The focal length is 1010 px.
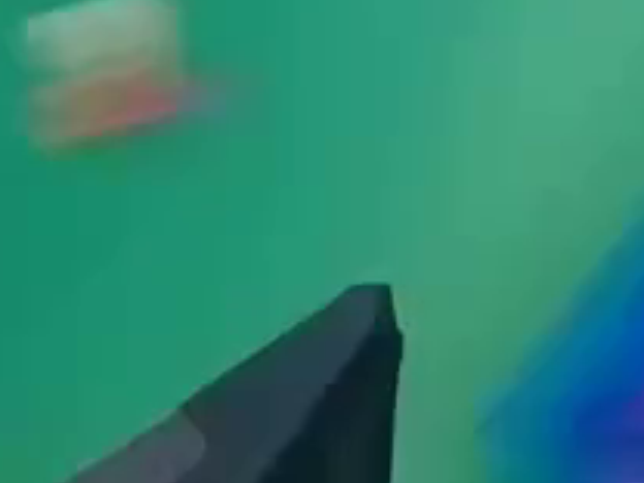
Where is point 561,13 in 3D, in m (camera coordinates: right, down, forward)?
(0.100, -0.095, 0.404)

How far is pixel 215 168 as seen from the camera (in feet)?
1.118

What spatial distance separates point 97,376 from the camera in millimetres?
290

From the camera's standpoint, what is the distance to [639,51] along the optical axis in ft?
1.293

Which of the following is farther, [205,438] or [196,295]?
[196,295]

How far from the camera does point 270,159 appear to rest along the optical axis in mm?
346

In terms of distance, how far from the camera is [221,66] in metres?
0.371

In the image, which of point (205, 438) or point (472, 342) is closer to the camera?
point (205, 438)

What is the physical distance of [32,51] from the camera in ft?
1.206

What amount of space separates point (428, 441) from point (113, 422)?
85 millimetres

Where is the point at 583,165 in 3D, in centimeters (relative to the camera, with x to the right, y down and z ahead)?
(9.5, -2.8, 35.5)

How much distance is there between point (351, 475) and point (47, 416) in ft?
0.685

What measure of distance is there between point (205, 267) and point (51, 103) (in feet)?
0.281

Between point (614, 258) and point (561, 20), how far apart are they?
0.395ft

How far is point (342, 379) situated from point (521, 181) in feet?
0.906

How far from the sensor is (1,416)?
0.920 feet

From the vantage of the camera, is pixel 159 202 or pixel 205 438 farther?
pixel 159 202

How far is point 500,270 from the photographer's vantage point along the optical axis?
0.324 m

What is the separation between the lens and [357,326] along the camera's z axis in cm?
9.5

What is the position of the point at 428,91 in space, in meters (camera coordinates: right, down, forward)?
(0.041, -0.057, 0.373)
